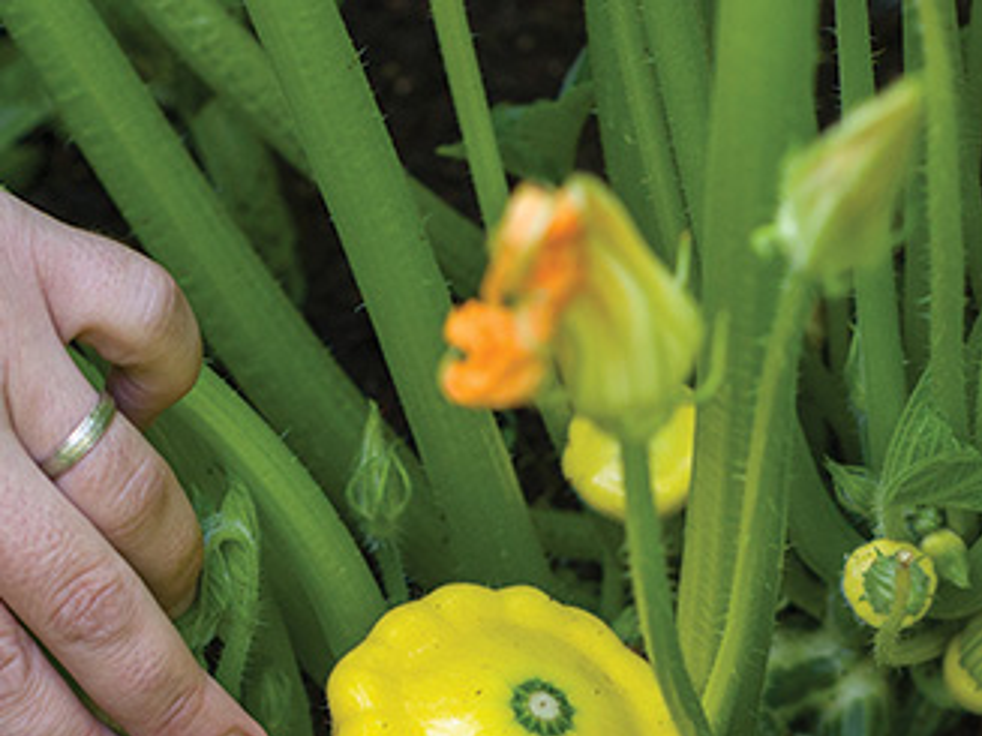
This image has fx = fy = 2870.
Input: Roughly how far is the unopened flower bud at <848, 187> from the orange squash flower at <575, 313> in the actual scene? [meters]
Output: Just about 0.063 meters.
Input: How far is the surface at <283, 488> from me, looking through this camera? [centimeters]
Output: About 87.2 centimeters.
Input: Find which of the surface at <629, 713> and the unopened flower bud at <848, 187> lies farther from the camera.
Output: The more distant is the surface at <629, 713>.
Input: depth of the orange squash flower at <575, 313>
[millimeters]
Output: That's 608 millimeters.
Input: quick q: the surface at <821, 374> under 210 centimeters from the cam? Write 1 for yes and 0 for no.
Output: 1
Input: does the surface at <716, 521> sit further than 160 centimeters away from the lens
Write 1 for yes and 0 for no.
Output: 0
